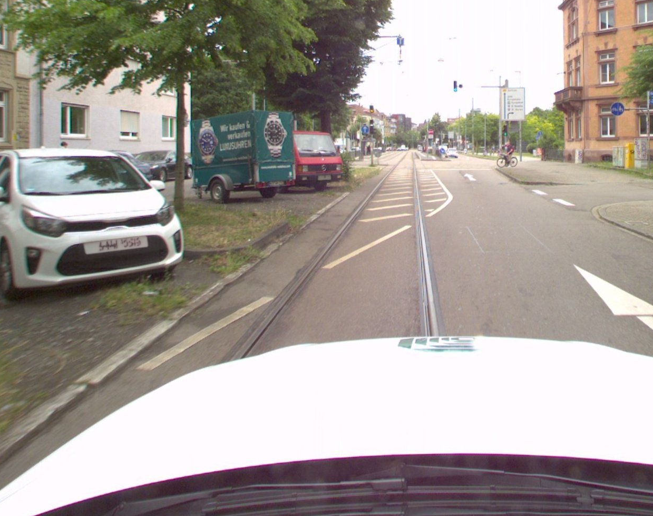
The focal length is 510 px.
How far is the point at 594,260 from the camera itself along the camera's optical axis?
6.36 metres

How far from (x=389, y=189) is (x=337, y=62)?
15.9 feet

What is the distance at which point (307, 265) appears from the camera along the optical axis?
6.71 m

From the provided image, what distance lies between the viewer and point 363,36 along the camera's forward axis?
60.5ft

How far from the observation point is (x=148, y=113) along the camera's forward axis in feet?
105

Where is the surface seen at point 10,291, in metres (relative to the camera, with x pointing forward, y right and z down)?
(5.82, -2.92, 0.22)

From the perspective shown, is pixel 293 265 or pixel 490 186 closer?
pixel 293 265

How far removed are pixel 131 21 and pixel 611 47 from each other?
32321 millimetres

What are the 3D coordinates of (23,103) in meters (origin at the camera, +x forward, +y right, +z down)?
(22.53, -11.81, -6.27)

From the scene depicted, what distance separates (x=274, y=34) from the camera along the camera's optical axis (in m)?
9.03

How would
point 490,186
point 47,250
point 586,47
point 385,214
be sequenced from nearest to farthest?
point 47,250
point 385,214
point 490,186
point 586,47

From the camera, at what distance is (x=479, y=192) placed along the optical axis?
1570cm

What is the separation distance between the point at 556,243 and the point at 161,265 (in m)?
5.46

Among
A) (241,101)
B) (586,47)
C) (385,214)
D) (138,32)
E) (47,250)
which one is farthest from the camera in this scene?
(241,101)

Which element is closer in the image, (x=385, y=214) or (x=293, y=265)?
(x=293, y=265)

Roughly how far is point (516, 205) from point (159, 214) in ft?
28.8

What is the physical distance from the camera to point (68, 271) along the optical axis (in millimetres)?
5708

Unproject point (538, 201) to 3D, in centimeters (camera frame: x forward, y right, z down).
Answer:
(1302, 571, -139)

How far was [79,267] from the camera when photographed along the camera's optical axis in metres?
5.76

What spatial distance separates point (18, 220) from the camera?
581 centimetres

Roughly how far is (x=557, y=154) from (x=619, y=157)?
706 inches

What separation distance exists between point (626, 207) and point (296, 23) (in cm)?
864

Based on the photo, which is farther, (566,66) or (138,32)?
(566,66)
